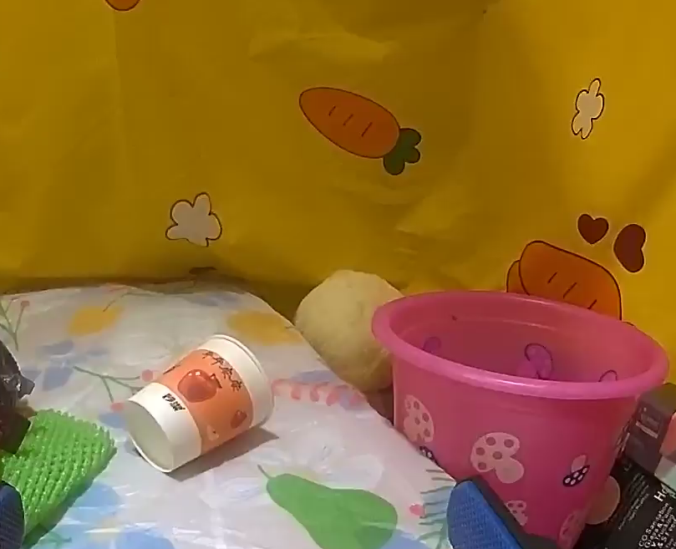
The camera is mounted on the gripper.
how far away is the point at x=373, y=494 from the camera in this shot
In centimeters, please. 29.5 cm.
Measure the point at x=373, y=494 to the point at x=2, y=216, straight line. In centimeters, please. 50.5 cm.
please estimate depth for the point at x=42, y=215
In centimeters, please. 50.4 cm.
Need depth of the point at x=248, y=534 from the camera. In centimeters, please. 25.1 cm.
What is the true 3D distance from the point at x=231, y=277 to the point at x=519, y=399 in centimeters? 41.5 cm.
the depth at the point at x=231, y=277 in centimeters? 62.0 cm.
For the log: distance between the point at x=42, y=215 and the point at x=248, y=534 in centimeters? 43.3 cm.
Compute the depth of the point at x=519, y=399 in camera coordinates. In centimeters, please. 28.8 cm.
